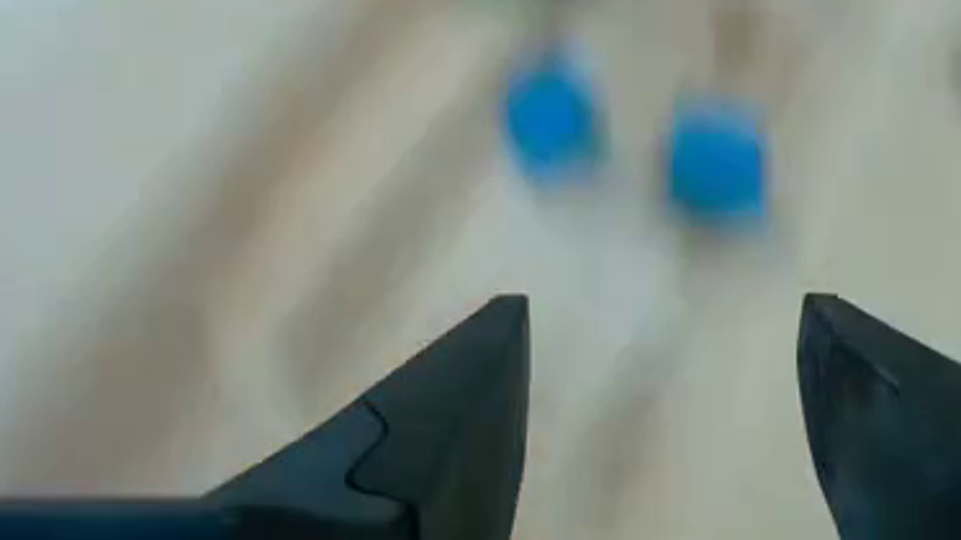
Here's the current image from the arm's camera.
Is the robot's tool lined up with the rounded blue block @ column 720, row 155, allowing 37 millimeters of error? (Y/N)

N

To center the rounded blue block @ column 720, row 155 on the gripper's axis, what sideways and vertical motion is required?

right 37 millimeters and down 42 millimeters

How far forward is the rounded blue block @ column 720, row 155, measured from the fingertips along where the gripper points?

214 millimeters

